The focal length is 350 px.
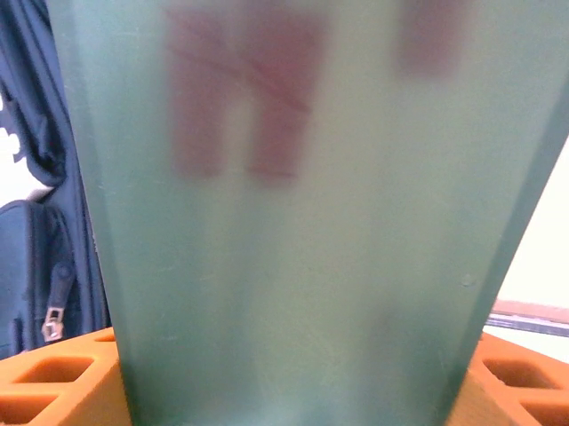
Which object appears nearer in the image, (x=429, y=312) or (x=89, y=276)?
(x=429, y=312)

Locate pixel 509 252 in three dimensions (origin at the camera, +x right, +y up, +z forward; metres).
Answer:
(0.036, -0.007, 0.055)

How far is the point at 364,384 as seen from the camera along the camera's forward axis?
0.205ft

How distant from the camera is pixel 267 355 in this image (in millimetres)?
61

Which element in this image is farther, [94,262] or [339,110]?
[94,262]

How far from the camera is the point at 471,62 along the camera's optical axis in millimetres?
45

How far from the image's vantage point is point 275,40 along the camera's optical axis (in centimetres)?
4.5

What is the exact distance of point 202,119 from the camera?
4.9cm

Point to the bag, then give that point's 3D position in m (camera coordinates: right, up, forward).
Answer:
(36, 257), at (-0.169, -0.032, 0.238)

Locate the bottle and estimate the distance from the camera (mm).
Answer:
(302, 222), 53 mm

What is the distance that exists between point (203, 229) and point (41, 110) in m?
0.243

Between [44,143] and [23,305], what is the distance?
0.113 meters

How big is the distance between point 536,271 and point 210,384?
6.93 inches

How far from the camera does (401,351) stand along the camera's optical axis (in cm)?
5.9

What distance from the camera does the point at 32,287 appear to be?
238 mm

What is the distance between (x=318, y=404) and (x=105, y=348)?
4.6cm

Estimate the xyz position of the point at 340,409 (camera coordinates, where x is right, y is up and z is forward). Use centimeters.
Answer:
(1.1, -3.7, 6.5)

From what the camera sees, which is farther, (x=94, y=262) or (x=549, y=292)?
(x=94, y=262)

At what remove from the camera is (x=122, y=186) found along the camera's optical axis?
0.053 metres
